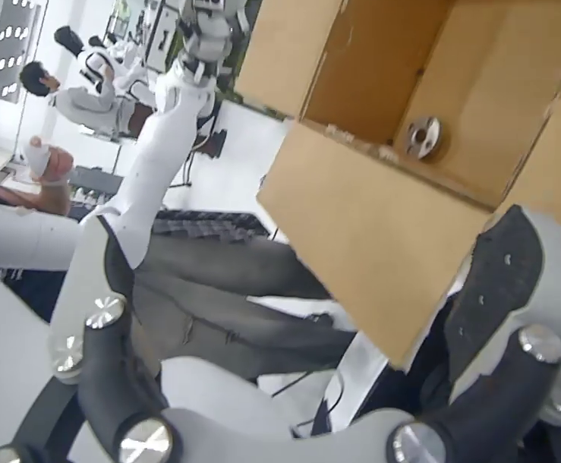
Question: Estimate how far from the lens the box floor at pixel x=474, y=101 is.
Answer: 40.6 cm

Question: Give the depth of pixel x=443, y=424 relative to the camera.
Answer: 6.3 cm

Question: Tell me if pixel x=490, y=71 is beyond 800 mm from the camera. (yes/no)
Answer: no

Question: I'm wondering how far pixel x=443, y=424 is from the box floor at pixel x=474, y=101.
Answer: 43.7 cm

